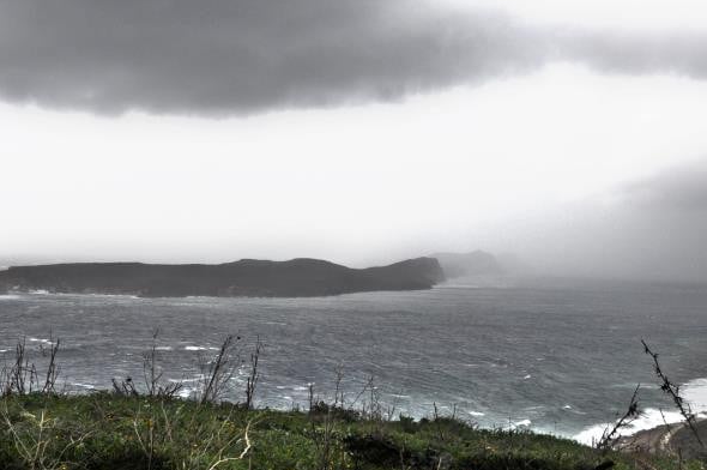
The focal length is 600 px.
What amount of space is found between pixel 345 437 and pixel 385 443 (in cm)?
113

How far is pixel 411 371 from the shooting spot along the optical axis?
196 feet

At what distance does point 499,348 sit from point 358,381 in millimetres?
31748

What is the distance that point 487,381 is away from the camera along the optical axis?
2241 inches

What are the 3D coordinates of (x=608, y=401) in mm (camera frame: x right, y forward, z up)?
(20528, 53378, -13517)

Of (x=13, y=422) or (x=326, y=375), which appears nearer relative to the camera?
(x=13, y=422)

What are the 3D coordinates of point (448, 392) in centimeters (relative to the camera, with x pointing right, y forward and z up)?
(744, 5119, -1272)

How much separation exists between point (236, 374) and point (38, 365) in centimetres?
1612

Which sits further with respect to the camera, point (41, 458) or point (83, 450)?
point (83, 450)

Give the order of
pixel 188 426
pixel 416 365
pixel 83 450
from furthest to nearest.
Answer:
pixel 416 365, pixel 83 450, pixel 188 426

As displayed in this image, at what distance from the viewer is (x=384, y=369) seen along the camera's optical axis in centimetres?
5919

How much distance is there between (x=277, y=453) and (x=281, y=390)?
32026 mm

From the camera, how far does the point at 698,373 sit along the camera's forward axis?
69492 mm

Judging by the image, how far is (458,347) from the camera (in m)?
78.1

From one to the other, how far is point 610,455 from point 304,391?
29.9 m

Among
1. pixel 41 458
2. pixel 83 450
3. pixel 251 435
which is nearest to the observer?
pixel 41 458

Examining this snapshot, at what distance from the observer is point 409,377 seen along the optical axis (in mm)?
56529

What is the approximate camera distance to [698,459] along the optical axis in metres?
21.6

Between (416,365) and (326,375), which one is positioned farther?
(416,365)

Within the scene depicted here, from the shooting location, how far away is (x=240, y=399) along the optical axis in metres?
39.2

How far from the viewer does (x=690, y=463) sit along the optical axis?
757 inches

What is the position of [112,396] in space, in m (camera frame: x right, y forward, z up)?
(-8.76, 21.43, -5.85)

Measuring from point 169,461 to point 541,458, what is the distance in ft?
33.0
